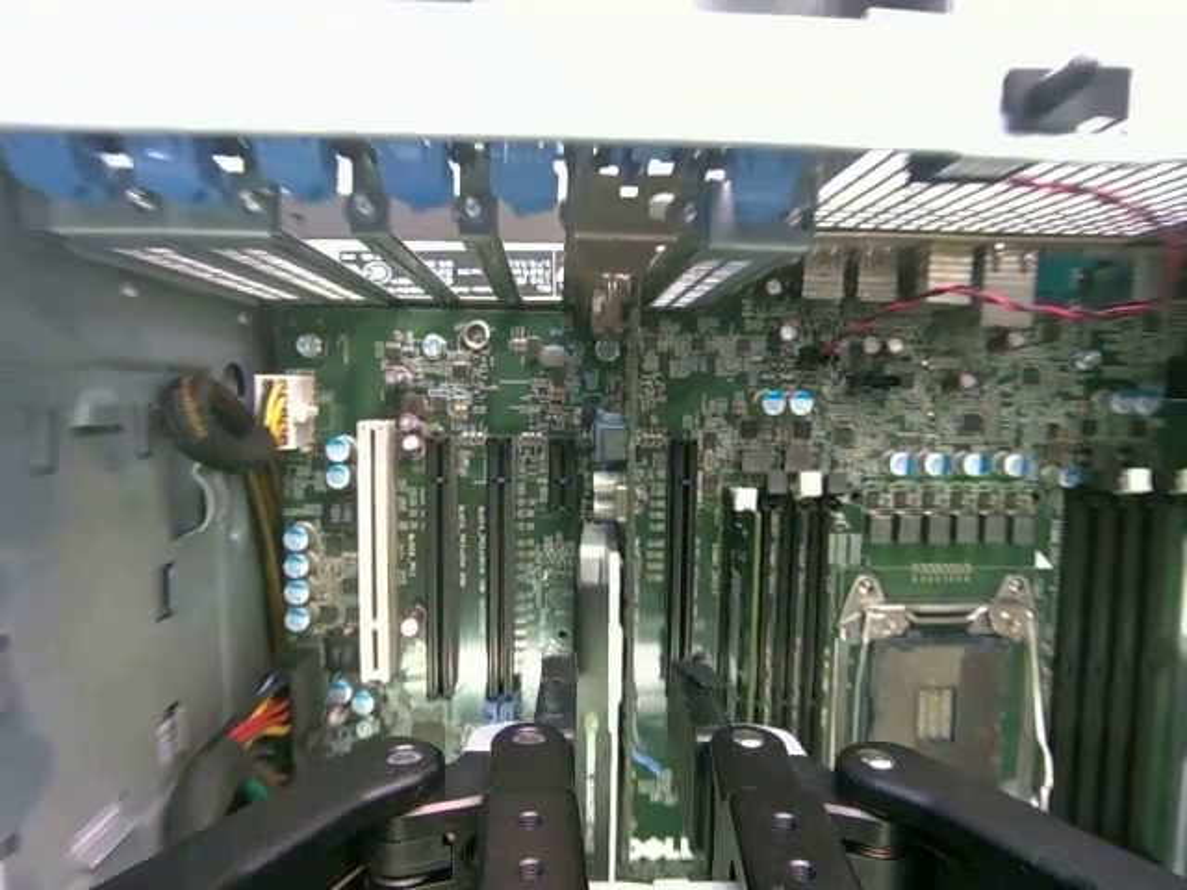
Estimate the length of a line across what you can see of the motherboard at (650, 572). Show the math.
Real size ~ 27.6 cm
Endpoints: (288, 613), (1077, 524)
Size in pixels = sqrt((1077 - 288)**2 + (613 - 524)**2) = 794 px
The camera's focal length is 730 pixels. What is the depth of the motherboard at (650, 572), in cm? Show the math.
Distance = focal length * real size / size in pixels = 730 * 27.6 / 794 = 25.4 cm
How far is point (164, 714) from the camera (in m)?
0.189
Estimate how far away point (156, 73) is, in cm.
9.3
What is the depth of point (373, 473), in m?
0.237
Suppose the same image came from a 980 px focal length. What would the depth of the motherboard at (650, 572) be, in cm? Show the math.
Distance = focal length * real size / size in pixels = 980 * 27.6 / 794 = 34.1 cm
